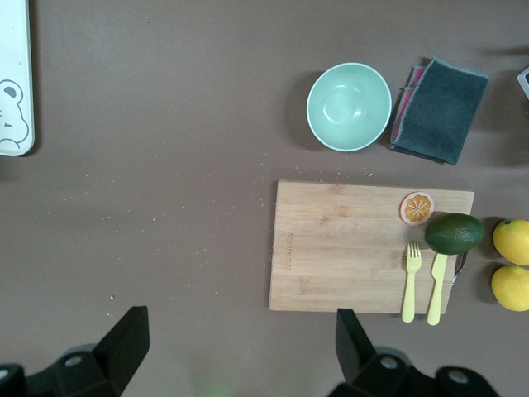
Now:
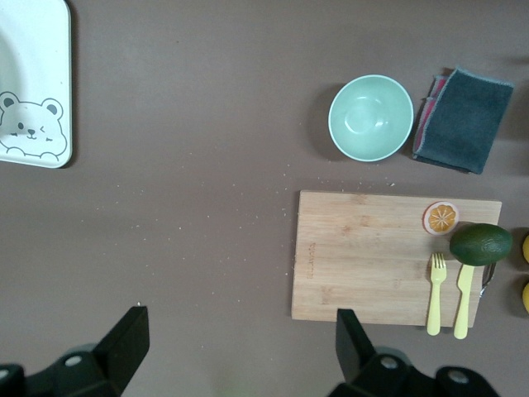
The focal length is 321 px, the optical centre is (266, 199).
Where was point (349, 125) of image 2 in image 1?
[327, 114]
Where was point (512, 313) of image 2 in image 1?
[481, 299]
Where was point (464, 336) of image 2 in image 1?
[437, 322]
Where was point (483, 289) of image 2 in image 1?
[455, 276]
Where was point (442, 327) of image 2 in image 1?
[416, 315]
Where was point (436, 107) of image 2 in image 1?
[414, 97]
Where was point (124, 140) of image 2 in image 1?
[92, 127]
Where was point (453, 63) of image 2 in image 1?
[431, 52]
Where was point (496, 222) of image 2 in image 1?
[469, 212]
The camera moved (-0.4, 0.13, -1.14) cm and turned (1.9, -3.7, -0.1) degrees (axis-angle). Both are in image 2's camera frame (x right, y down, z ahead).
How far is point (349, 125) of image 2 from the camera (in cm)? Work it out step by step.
Same point in image 1: (327, 114)
Lens distortion: small
Corrected for the turn = (327, 114) rotated by (-1.9, 3.7, 0.1) degrees = (348, 124)
Disparity in x = 348 - 349 = -1 px, too small to triangulate
Depth by eye ≈ 49.1 cm
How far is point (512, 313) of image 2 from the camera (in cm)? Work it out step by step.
Same point in image 1: (481, 299)
Lens distortion: small
Corrected for the turn = (481, 299) rotated by (-1.9, 3.7, 0.1) degrees = (515, 316)
Disparity in x = 515 - 512 = 3 px, too small to triangulate
Depth by eye ≈ 57.4 cm
